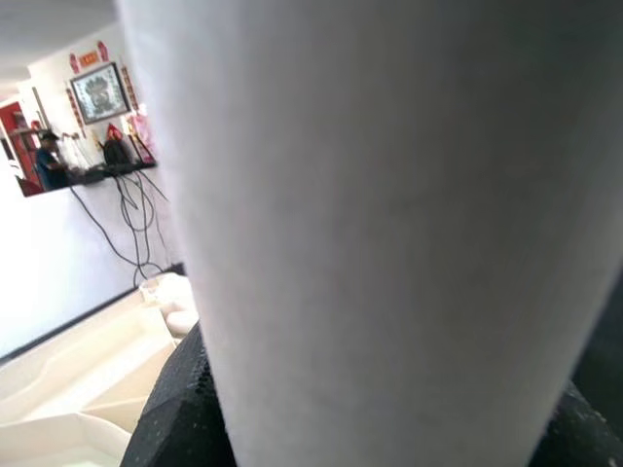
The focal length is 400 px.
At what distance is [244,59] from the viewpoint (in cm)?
4.0

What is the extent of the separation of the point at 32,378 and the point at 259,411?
1.398 ft

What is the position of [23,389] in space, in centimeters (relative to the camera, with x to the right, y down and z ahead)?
(-26.7, 14.6, 37.0)

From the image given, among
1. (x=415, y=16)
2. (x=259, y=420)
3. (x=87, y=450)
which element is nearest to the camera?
(x=415, y=16)

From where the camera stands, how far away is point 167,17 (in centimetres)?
4.2

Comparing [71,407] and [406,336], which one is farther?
[71,407]

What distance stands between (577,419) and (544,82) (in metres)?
0.056

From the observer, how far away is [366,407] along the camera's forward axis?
0.181 ft

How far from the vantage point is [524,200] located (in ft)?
0.140

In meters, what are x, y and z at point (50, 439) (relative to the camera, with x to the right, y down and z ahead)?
(-0.186, 0.147, 0.284)

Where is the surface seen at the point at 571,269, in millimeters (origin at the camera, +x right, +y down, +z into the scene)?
(31, 5, 48)

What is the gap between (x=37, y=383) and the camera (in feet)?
1.234

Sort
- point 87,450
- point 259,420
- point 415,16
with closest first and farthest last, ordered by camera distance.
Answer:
point 415,16 → point 259,420 → point 87,450

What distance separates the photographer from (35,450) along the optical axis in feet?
0.921

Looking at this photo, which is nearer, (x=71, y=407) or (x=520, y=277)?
(x=520, y=277)

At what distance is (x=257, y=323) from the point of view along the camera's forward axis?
5.3cm

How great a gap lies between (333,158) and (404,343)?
0.025 meters

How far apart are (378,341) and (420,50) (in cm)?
3.3

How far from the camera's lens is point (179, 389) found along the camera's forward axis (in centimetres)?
6.6

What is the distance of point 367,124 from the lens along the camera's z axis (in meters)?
0.040

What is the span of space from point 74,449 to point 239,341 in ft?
1.000
